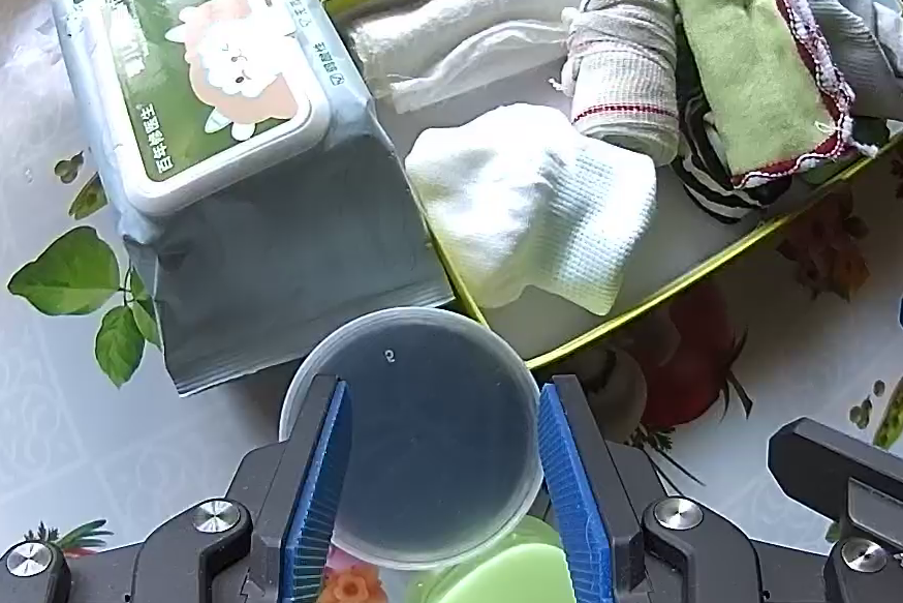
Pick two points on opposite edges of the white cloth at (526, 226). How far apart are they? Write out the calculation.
Real size ≈ 6.4 cm
Opposite edges: (522, 291), (535, 106)
Size in the image = √((535 - 522)² + (291 - 106)²) = 185 px
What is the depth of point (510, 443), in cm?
16.3
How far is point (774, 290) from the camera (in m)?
0.24
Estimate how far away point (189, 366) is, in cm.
18.7
